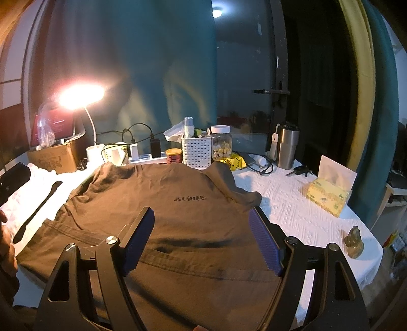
Sanity check: how long is the jar @ column 221, row 147 really, in cm? Answer: 11.1 centimetres.
To pick up the jar @ column 221, row 147, how wide is it across, in cm? Answer: 6.8 centimetres.
Please tell me whether the tissue box @ column 328, row 196 or the steel tumbler @ column 287, row 145 is farther from the camera. Answer: The steel tumbler.
